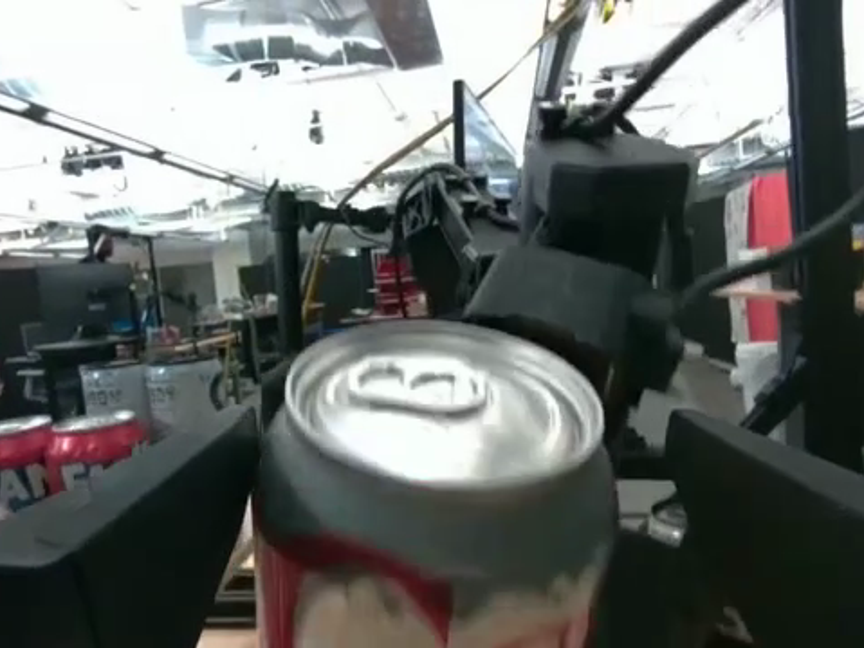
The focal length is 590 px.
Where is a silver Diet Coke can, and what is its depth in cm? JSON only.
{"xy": [435, 511], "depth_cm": 8.3}
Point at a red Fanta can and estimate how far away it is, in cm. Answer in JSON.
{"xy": [94, 441], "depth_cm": 38.8}
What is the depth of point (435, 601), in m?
0.082
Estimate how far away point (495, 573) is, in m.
0.083
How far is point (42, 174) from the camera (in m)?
4.937
